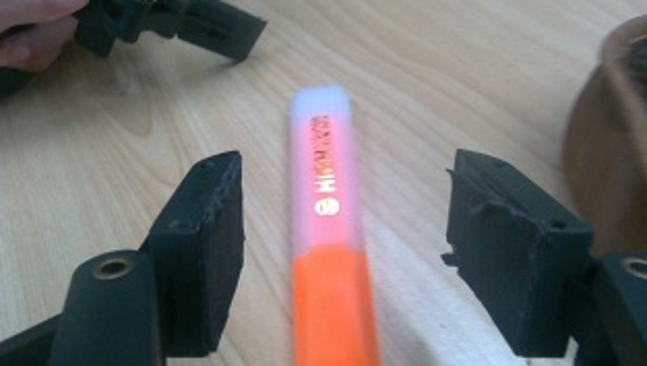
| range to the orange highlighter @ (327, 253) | 14.5 cm. |
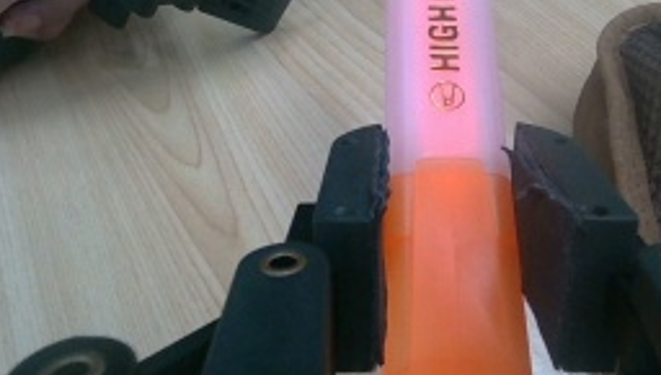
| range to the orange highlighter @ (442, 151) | 9.9 cm. |
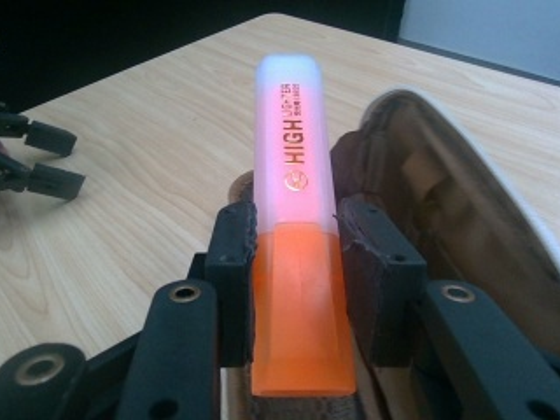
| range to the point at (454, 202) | 18.0 cm. |
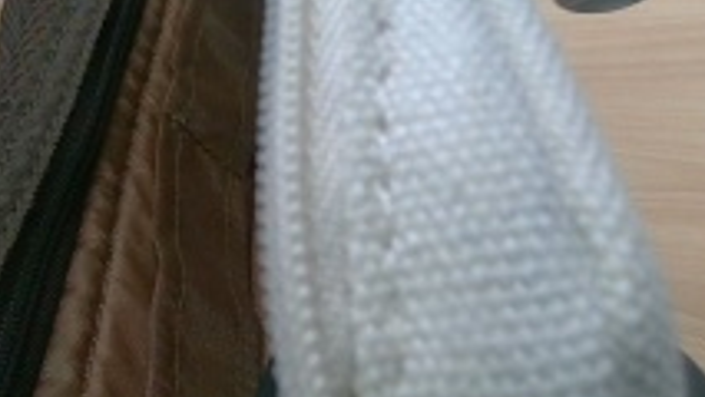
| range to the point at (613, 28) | 31.7 cm. |
